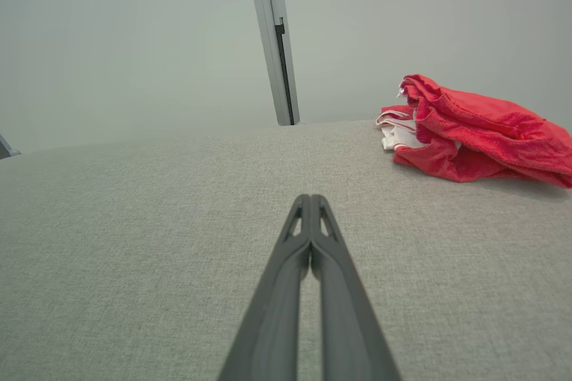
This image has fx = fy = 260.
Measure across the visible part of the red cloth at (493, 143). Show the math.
Physical span: about 7.4 cm
Edges: (484, 177), (506, 101)
Span in pixels = sqrt((506 - 484)^2 + (177 - 101)^2) = 79 px
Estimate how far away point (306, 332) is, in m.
0.16
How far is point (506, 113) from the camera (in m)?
0.23
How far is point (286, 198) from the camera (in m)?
0.26
